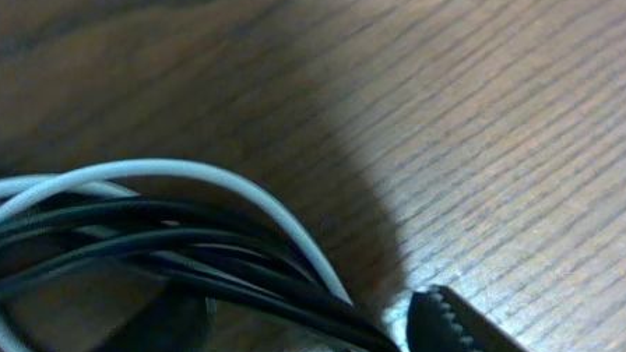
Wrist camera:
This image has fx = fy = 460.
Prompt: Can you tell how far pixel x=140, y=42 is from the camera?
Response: 9 centimetres

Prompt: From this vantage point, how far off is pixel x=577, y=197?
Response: 11 centimetres

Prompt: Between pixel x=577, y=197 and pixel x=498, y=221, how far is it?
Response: 2 centimetres

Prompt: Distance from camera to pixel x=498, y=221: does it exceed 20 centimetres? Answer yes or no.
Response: no

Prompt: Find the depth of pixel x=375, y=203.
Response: 10 centimetres

